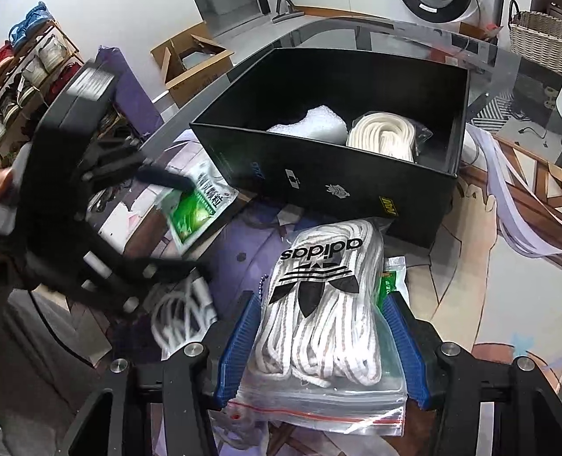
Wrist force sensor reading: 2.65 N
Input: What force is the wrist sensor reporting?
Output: The wrist sensor is reporting 2.65 N.
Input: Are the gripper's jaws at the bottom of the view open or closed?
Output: Open, around the bag
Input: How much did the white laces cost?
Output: The photo can't tell me what the laces cost.
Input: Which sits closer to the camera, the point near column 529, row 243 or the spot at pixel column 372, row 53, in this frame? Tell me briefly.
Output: the point near column 529, row 243
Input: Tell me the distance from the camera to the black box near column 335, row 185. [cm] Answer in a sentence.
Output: The camera is 15 cm from the black box near column 335, row 185.
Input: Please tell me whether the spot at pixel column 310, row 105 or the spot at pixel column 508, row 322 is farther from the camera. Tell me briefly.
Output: I think the spot at pixel column 310, row 105.
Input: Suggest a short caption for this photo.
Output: Bagged white laces beside a box
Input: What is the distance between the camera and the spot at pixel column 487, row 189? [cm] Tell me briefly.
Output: I'd say 16 cm.
